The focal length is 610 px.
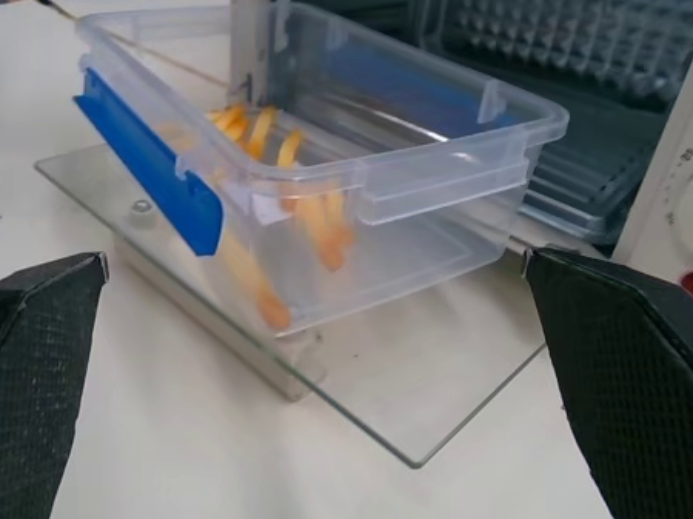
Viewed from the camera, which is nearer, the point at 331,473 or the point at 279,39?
the point at 331,473

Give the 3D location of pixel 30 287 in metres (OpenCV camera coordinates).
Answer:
(-0.040, 0.003, 0.073)

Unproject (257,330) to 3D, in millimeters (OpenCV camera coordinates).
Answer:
(-36, 28, 245)

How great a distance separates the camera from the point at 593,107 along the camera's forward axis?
445 millimetres

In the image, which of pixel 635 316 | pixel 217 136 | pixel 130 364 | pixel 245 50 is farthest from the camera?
pixel 245 50

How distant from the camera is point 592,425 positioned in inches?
3.34

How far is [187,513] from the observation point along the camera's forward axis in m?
0.19

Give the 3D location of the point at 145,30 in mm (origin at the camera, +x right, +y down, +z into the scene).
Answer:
(-111, -127, 321)

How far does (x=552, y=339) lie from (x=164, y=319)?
0.20 m

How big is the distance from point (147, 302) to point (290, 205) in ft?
0.39

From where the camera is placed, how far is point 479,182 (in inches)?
9.04

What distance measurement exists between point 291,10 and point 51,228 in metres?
0.20

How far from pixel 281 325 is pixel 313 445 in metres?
0.04

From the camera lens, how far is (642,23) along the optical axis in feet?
1.34

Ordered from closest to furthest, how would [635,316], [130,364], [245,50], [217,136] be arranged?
[635,316]
[217,136]
[130,364]
[245,50]

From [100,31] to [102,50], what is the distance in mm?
17

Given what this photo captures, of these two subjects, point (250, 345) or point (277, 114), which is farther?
point (277, 114)

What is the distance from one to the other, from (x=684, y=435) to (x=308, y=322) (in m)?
0.16

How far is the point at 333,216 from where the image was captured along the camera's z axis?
197 millimetres

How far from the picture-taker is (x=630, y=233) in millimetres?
270

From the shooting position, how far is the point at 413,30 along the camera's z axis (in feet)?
1.62

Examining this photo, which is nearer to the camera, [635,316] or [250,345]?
[635,316]

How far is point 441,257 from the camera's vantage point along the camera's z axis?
0.834 feet
